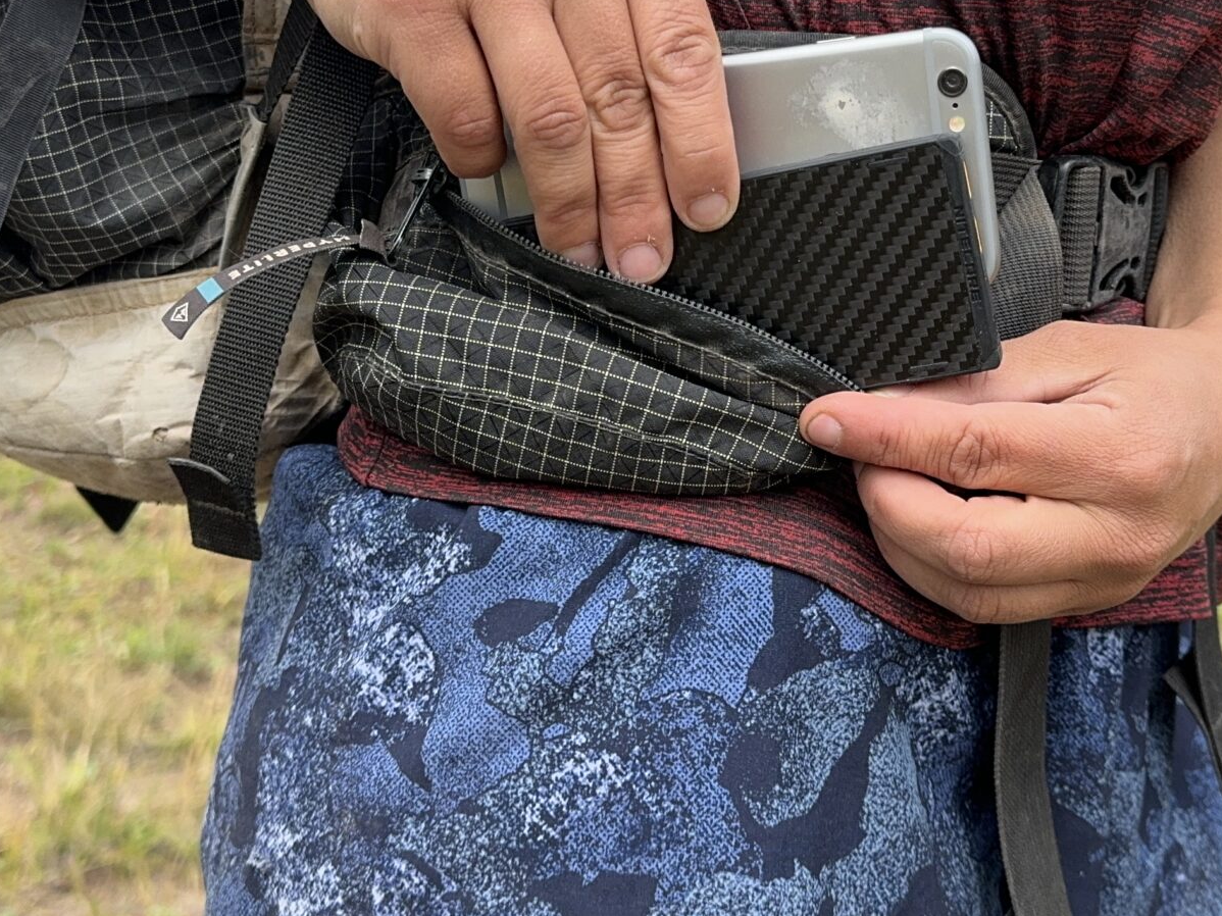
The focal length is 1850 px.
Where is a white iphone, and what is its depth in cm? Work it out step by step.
Position in the image: (835, 110)
Opposite edges: (459, 184), (981, 95)
Size in the image = √((981 - 459)² + (184 - 95)²) = 530 px
Physical size ≈ 13.1 cm
Depth = focal length × physical size / size in the image = 1850 × 13.1 / 530 = 45.7 cm
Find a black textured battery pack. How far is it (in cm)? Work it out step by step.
Position in the image: (854, 265)
Opposite edges: (676, 239), (989, 286)
Size in the image = √((989 - 676)² + (286 - 239)²) = 317 px
Physical size ≈ 8.0 cm
Depth = focal length × physical size / size in the image = 1850 × 8.0 / 317 = 46.7 cm
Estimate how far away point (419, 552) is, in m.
0.462
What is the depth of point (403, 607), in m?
0.455
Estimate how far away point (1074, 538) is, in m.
0.474
